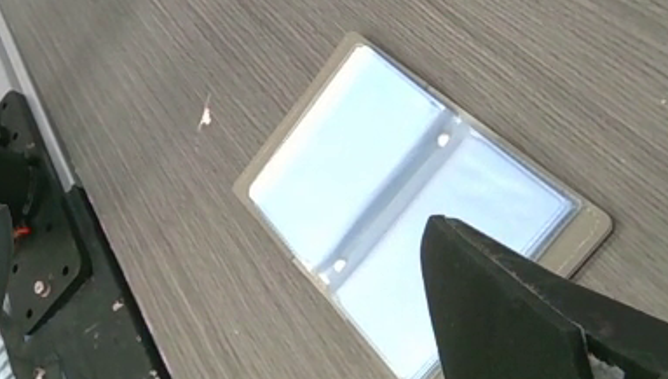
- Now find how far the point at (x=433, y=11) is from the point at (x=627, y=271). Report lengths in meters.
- 0.150 m
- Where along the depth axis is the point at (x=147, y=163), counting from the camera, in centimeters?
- 45.6 cm
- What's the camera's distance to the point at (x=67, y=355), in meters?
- 0.443 m
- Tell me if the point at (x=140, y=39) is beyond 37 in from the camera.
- No
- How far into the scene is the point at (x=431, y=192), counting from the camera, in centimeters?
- 32.6 cm
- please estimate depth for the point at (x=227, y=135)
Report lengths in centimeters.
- 42.2 cm
